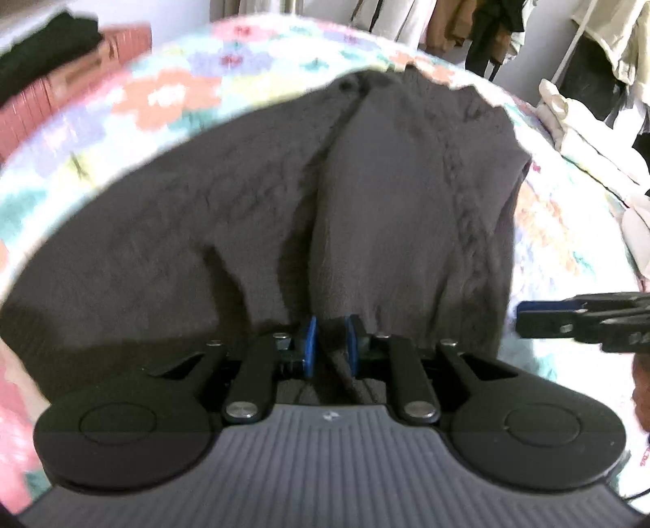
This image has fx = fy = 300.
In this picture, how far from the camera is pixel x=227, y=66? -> 437 mm.
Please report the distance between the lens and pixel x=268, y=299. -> 217 mm.
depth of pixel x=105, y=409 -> 53 mm.
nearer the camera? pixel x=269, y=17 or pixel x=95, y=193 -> Pixel x=95, y=193.
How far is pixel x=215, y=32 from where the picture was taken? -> 529 mm.
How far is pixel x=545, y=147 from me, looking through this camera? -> 587 mm.
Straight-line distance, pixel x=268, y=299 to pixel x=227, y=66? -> 454 mm.
